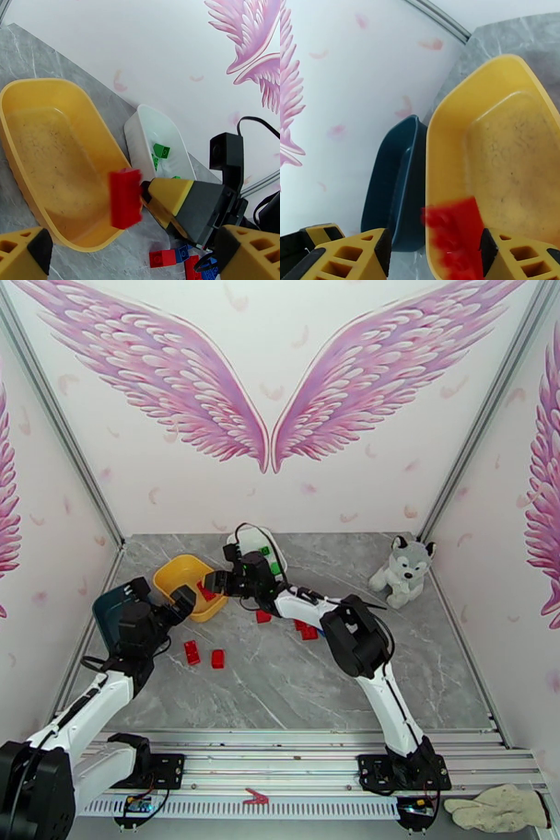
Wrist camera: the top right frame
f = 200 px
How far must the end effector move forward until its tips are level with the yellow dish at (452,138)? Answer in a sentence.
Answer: The along-axis distance from the fingertips to the yellow dish at (452,138) works out to 20.1 cm.
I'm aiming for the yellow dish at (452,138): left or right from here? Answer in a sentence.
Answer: Relative to my fingers, the yellow dish at (452,138) is on my right.
